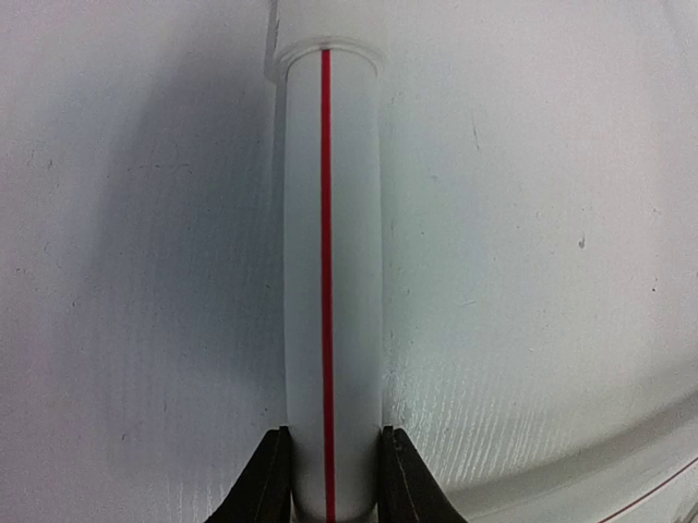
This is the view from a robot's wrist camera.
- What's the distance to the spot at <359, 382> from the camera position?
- ~81 mm.
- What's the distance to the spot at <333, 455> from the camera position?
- ~76 mm.
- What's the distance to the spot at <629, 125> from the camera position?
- ~138 mm.
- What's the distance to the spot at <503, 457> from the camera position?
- ~117 mm.
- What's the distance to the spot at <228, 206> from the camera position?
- ~108 mm.
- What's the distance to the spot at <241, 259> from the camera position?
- ~108 mm.
